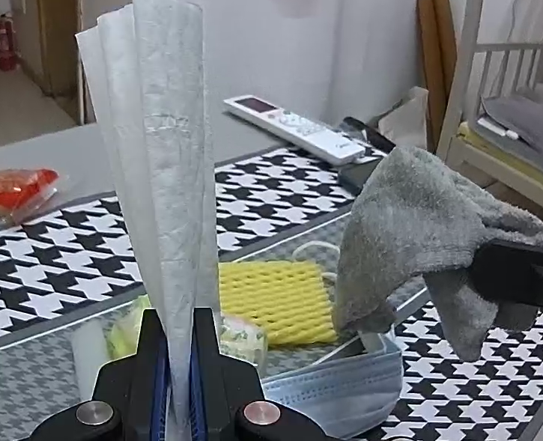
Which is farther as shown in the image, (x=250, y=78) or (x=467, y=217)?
(x=250, y=78)

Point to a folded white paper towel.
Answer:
[161, 162]

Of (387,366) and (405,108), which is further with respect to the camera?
(405,108)

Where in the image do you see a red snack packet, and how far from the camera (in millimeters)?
(11, 192), 339 millimeters

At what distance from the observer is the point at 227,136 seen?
518mm

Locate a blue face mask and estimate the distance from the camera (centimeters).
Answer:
(337, 390), 22.4 centimeters

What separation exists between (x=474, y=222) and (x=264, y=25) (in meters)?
1.52

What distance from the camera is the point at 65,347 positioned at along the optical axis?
252mm

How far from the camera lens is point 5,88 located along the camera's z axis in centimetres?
269.0

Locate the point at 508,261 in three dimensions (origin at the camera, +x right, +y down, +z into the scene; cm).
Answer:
(7.8, 1.3, 13.5)

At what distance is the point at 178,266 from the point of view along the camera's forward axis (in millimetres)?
99

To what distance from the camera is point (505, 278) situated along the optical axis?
0.14 m

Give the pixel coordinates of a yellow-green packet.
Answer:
(240,334)

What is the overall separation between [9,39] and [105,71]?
3.71 m

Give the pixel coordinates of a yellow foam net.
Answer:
(277,300)

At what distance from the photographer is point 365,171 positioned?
453 mm

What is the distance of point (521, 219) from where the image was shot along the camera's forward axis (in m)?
0.15

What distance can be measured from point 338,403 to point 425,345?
0.321 feet

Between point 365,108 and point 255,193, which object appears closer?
point 255,193

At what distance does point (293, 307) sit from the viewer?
28.8cm

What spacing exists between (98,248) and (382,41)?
1.96 m

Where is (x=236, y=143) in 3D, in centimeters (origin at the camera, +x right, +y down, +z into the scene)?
(-3.8, -8.5, 50.7)
